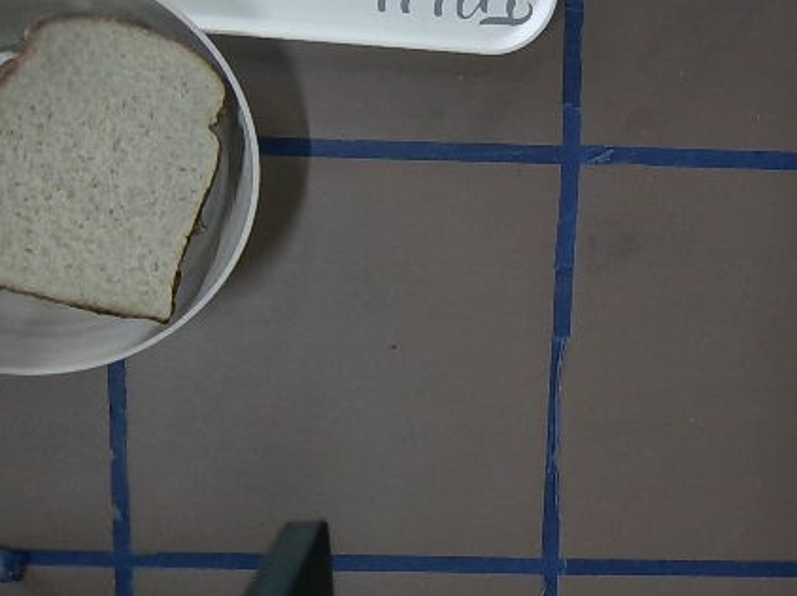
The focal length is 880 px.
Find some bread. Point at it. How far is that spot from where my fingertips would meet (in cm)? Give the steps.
Where the fingertips would meet: pixel (591, 536), depth ≈ 16.0 cm
Bread: pixel (80, 178), depth ≈ 42.7 cm
Forward = object depth - fingertip depth = 42.7 - 16.0 = 26.7 cm
Right of the fingertips ≈ -22.9 cm
Down from the fingertips ≈ -7.8 cm
Straight-line distance = √(forward² + right² + down²) = √(26.7² + (-22.9)² + (-7.8)²) = 36.0 cm
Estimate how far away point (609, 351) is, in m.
0.49
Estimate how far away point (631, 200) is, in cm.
47.8
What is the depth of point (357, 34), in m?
0.46
